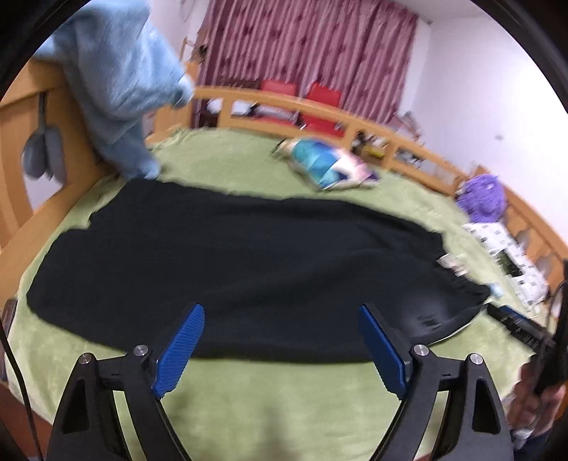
Is the green bed cover at (269, 407) further back in the scene than pixel (256, 370)?
no
Tell me which of the wooden bed rail at (319, 113) and pixel (437, 191) is more distant from the lens.
pixel (437, 191)
quick q: pixel (254, 398) under 110 mm from the cam?
no
Estimate the real-world distance between the green bed cover at (269, 407) and the wooden bed rail at (319, 113). No need to be exact.
1144 mm
